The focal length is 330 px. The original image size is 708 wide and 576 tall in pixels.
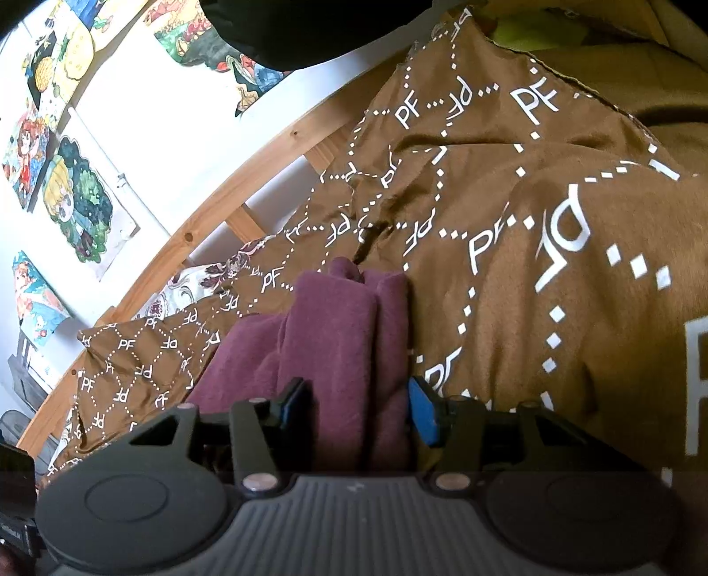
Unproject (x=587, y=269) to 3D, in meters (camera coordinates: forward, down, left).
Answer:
(0.073, -0.011, -0.062)

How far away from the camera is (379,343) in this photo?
5.56 inches

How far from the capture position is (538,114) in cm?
14.7

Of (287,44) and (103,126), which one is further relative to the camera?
(103,126)

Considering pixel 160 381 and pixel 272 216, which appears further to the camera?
pixel 272 216

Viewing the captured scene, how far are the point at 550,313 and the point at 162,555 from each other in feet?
0.385

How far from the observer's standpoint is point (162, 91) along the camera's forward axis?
461mm

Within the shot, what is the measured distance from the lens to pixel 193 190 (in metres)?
0.582

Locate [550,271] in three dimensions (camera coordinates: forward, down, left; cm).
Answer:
(9.2, -1.2, -6.1)

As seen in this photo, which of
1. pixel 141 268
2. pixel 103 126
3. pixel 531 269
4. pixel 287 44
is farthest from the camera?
pixel 141 268

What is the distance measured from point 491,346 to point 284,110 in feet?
1.832

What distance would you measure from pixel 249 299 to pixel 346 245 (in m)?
0.145

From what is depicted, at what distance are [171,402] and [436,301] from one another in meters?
0.418

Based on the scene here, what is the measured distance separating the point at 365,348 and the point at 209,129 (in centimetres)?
59.7

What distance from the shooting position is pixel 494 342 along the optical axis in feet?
0.386

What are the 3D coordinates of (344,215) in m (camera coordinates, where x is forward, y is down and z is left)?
(0.317, -0.092, 0.014)

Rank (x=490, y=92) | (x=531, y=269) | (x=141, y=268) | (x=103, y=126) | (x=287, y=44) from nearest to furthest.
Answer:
(x=531, y=269) < (x=490, y=92) < (x=287, y=44) < (x=103, y=126) < (x=141, y=268)

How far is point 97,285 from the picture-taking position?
0.704 metres

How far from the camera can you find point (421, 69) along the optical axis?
0.745ft

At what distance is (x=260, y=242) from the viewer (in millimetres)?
546

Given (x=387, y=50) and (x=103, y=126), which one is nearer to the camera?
(x=387, y=50)

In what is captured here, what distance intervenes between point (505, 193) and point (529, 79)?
0.087 meters

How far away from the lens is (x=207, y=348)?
1.322ft
